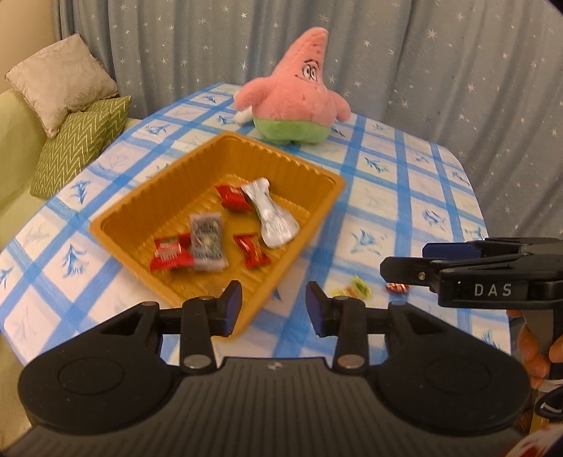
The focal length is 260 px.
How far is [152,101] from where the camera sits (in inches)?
39.41

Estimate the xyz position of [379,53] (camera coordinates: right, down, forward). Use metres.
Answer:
(0.279, -0.450, 0.550)

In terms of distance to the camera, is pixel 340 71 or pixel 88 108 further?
pixel 88 108

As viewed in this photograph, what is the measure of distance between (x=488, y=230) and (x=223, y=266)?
3.498 ft

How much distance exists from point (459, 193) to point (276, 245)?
1.507 ft

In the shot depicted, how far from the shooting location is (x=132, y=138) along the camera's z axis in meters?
0.484

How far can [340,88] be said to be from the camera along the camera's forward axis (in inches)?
27.25

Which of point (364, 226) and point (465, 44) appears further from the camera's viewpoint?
point (465, 44)

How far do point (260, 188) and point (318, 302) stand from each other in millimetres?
288

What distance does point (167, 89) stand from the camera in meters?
0.883

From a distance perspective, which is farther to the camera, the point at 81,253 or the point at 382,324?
the point at 81,253

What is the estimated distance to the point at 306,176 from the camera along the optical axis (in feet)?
1.223

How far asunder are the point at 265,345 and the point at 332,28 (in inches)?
32.56

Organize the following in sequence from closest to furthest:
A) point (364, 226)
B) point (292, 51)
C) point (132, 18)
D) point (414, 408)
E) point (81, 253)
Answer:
point (414, 408) < point (81, 253) < point (364, 226) < point (292, 51) < point (132, 18)

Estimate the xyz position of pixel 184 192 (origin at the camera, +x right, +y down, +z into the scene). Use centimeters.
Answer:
(-12.9, -4.3, 35.8)

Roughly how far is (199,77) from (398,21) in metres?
0.695

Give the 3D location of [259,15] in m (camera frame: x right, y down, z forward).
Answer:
(-0.047, -0.630, 0.612)

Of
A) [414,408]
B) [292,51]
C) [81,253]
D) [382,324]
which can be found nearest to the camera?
[414,408]

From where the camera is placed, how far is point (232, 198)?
35.1 cm

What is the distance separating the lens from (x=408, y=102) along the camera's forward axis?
0.683m

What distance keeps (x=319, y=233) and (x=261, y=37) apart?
0.671 meters

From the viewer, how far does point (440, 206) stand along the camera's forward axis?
442 mm

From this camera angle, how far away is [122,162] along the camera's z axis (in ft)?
1.406
